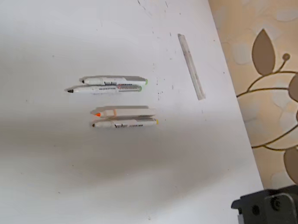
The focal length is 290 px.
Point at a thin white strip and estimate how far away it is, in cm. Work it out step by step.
Location: (191, 66)
Endpoints: (180, 34), (202, 99)
Size in pixels = √((202 − 180)² + (99 − 34)²) = 69 px
Actual size ≈ 13.7 cm
Distance = focal length × actual size ÷ size in pixels = 290 × 13.7 ÷ 69 = 57.6 cm
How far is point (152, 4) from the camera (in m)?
0.558
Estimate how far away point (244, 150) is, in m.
0.700
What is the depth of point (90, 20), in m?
0.419
